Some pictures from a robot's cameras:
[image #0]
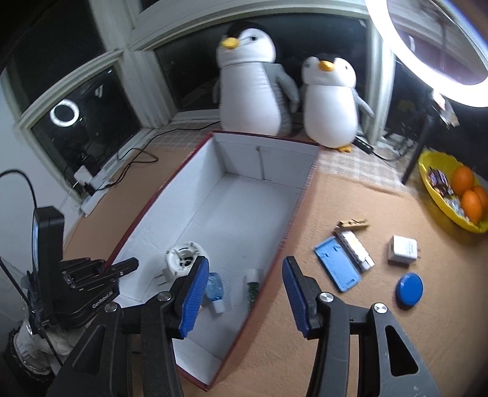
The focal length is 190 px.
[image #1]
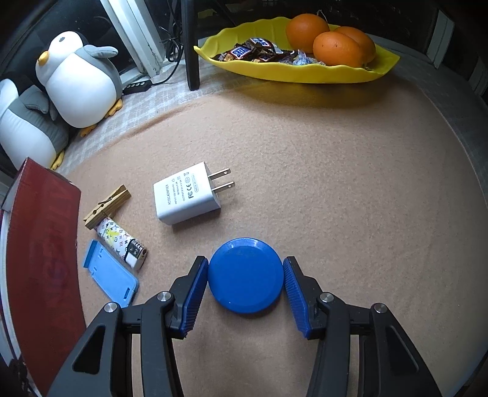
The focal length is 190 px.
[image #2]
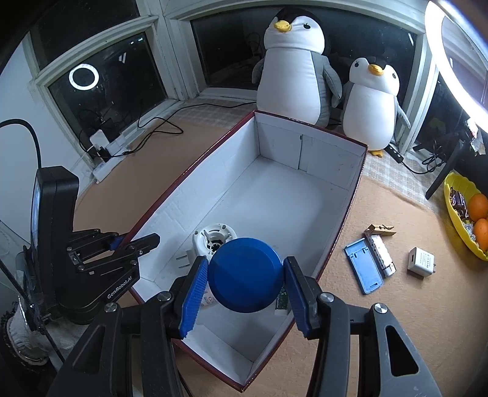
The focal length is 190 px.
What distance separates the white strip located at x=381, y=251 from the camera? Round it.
9 inches.

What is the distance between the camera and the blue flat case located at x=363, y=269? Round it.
9 inches.

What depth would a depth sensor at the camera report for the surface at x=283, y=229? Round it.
11 inches.

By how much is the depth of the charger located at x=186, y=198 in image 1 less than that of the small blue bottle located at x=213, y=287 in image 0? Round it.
4 inches.

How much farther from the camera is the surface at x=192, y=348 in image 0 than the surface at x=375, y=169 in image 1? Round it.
2 inches.

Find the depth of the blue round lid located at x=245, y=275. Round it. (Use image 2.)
4 inches.

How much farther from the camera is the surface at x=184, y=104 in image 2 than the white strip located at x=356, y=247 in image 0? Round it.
13 inches.

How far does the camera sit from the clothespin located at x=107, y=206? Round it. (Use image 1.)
6 inches.

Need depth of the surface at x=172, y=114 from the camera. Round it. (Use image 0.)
25 inches.

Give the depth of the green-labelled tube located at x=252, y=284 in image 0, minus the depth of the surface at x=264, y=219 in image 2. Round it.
-2 inches.

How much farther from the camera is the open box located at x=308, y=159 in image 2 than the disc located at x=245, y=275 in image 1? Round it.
7 inches.

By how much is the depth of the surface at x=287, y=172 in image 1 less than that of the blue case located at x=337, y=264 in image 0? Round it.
3 inches.

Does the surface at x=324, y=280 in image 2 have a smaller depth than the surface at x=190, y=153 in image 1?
No.

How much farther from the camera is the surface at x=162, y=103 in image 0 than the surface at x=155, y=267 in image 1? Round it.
17 inches.

